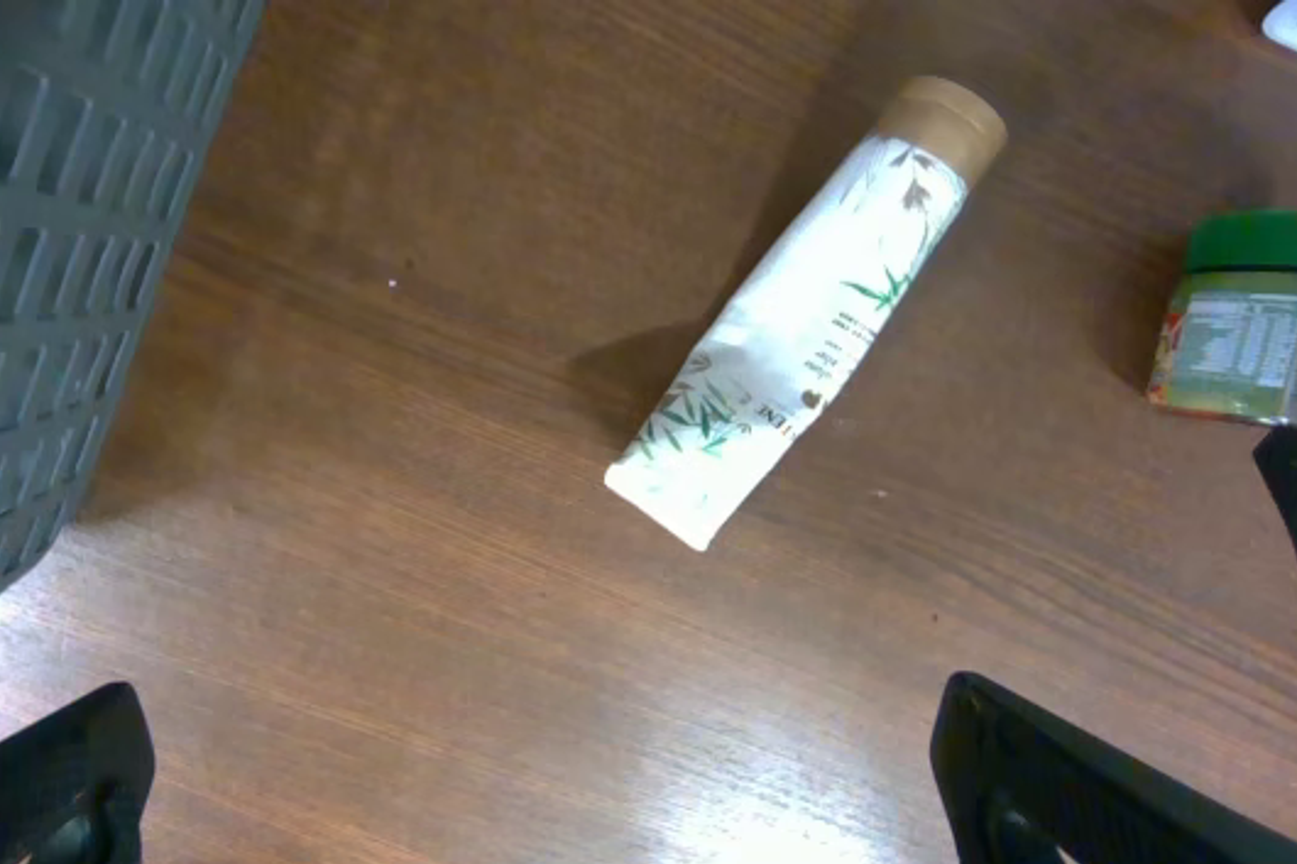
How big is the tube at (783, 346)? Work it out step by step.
Actual size ≈ 20.7 cm
Edges: (656, 519), (970, 94)
Apparent size = √((970 - 656)² + (519 - 94)²) = 528 px
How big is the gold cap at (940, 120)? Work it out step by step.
Actual size ≈ 4.4 cm
Edges: (899, 96), (995, 154)
Apparent size = √((995 - 899)² + (154 - 96)²) = 112 px
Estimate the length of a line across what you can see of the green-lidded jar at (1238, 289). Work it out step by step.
Actual size ≈ 8.5 cm
Edges: (1238, 214), (1238, 419)
Apparent size = 419 - 214 = 205 px
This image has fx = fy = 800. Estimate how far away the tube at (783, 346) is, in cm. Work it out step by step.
Depth = focal length · actual size / apparent size = 800 · 20.7 / 528 = 31.4 cm
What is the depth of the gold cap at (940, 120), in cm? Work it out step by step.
Depth = focal length · actual size / apparent size = 800 · 4.4 / 112 = 31.4 cm
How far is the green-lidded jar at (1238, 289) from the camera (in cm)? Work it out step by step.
Depth = focal length · actual size / apparent size = 800 · 8.5 / 205 = 33.2 cm
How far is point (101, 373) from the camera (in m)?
0.315
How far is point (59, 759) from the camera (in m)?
0.078
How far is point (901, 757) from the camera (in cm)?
39.5
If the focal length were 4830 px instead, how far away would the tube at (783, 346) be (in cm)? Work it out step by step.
Depth = focal length · actual size / apparent size = 4830 · 20.7 / 528 = 189.4 cm
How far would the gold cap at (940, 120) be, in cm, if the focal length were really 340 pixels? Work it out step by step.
Depth = focal length · actual size / apparent size = 340 · 4.4 / 112 = 13.4 cm
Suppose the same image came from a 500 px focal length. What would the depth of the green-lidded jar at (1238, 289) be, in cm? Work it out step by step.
Depth = focal length · actual size / apparent size = 500 · 8.5 / 205 = 20.7 cm
